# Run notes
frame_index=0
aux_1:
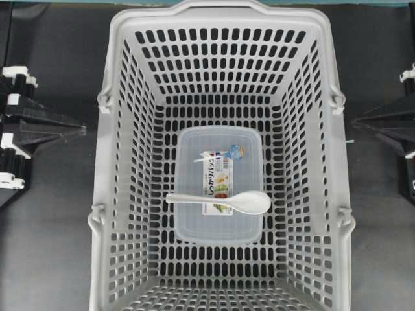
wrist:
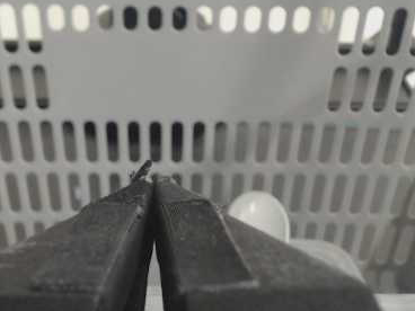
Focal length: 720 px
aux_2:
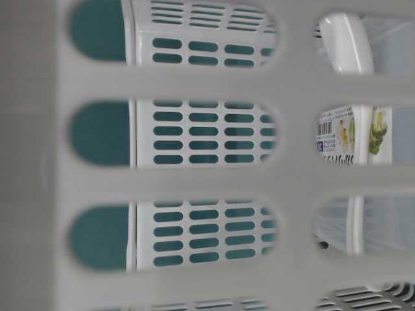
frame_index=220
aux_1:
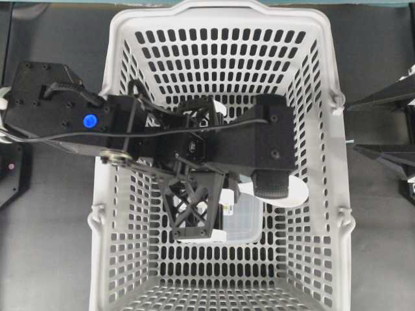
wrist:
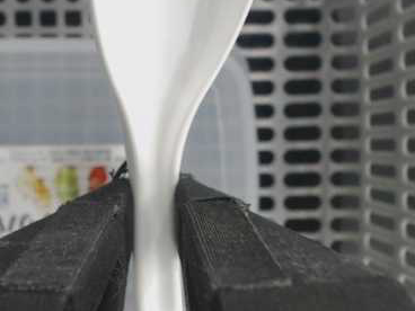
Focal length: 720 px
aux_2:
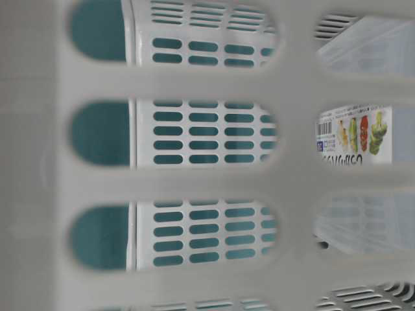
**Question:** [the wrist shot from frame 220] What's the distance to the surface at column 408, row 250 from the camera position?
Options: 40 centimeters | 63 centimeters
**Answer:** 40 centimeters

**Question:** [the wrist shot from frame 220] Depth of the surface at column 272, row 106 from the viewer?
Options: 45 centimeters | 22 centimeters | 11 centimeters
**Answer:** 45 centimeters

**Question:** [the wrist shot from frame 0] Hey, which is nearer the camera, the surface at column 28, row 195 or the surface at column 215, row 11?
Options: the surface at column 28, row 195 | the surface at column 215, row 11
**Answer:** the surface at column 215, row 11

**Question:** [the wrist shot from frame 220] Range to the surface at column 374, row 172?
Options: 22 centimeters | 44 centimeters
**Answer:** 44 centimeters

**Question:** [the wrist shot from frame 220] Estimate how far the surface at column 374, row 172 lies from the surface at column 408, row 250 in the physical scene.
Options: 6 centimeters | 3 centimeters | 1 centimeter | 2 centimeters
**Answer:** 6 centimeters

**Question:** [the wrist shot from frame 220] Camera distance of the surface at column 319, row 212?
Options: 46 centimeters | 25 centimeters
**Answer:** 46 centimeters

